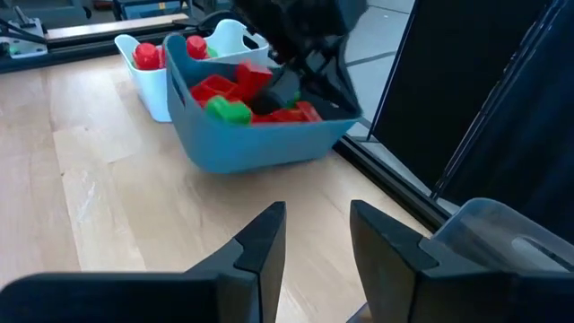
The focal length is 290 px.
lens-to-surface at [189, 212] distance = 12 inches
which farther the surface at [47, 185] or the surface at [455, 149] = the surface at [455, 149]
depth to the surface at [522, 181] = 47 inches
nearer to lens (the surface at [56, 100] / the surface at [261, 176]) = the surface at [261, 176]
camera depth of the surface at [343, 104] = 13 inches
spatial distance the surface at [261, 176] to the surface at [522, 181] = 51 inches
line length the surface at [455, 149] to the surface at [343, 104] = 47 inches
